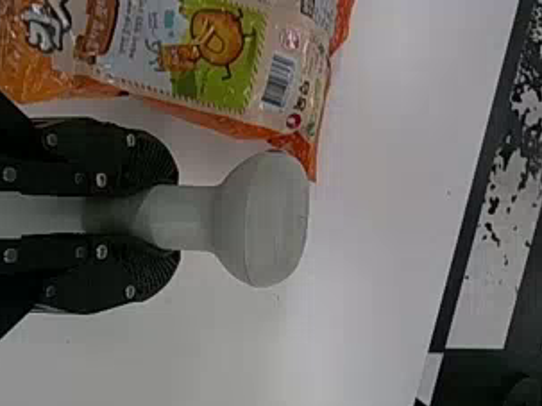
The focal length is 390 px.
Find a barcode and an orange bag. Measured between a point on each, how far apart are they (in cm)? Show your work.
Barcode: at (283, 65), depth ≈ 25.2 cm
Orange bag: at (220, 59), depth ≈ 24.0 cm
Gap across the image ≈ 3.8 cm
Depth gap = 25.2 - 24.0 = 1.2 cm
Straight-line distance = sqrt(gap across the image^2 + depth gap^2) = sqrt(3.8^2 + 1.2^2) = 4.0 cm
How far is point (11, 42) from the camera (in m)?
0.21
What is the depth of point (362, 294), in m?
0.41
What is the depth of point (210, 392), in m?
0.34
